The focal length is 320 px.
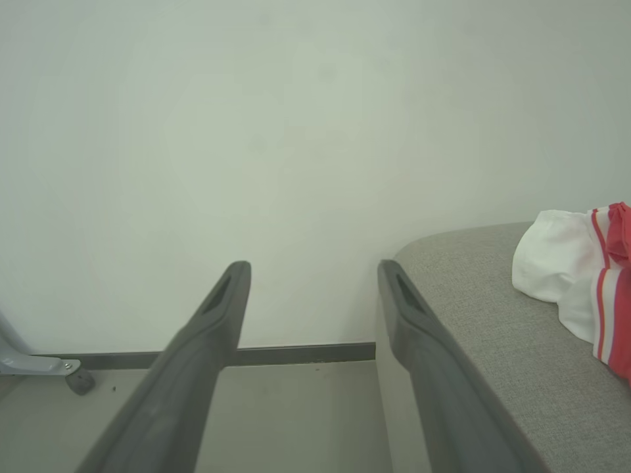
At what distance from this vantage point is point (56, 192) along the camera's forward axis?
22.98 inches

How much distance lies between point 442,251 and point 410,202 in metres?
0.137

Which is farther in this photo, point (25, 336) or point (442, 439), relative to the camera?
point (25, 336)

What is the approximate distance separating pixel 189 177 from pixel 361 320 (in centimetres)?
41.8

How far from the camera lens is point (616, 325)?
0.202 metres

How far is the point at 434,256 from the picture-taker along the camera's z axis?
411 mm

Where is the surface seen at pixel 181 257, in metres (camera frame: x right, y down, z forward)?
(-0.253, 0.040, 0.617)

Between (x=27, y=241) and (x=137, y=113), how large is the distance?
371 mm

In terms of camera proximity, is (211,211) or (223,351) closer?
(223,351)

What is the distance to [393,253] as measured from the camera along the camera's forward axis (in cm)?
57.1

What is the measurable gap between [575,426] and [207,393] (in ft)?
0.788

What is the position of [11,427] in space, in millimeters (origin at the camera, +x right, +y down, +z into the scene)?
(-640, 400, 631)

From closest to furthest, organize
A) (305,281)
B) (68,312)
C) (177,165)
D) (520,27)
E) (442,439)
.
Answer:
(442,439) → (520,27) → (177,165) → (305,281) → (68,312)

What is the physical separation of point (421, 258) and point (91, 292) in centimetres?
66.6

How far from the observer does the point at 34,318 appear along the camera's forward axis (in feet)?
2.348

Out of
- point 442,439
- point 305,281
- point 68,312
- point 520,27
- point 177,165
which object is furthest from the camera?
point 68,312

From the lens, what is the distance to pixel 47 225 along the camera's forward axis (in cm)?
61.2

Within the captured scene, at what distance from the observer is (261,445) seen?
1.788 ft

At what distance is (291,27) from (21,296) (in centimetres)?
77.8

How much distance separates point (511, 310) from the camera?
286 millimetres

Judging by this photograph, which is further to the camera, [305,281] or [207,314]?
[305,281]

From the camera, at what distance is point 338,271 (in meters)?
0.598

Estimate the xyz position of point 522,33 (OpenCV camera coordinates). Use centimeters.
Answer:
(27.2, -26.8, 41.7)
